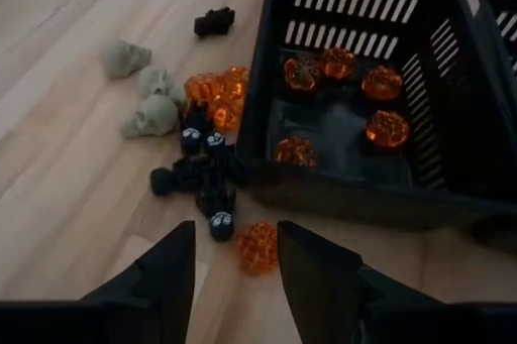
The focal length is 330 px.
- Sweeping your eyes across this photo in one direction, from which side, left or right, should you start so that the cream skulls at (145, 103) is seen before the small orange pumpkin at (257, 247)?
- Left
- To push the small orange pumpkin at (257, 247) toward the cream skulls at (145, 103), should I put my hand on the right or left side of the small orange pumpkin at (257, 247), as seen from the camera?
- Right
